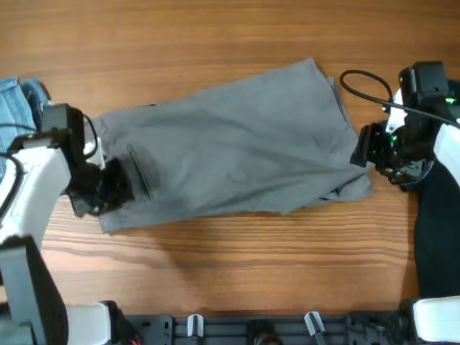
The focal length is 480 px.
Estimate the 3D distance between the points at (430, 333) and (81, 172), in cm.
53.7
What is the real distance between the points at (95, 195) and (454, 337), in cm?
53.9
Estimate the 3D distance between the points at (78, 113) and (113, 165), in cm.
10.4
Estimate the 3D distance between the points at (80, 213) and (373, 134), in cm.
48.8
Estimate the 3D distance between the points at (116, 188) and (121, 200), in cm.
2.6
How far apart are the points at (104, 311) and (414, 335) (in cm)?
44.4
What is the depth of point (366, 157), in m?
0.737
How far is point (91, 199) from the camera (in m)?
0.752
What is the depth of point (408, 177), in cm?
75.4
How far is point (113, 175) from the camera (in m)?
0.782
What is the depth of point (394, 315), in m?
0.726
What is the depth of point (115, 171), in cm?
78.3
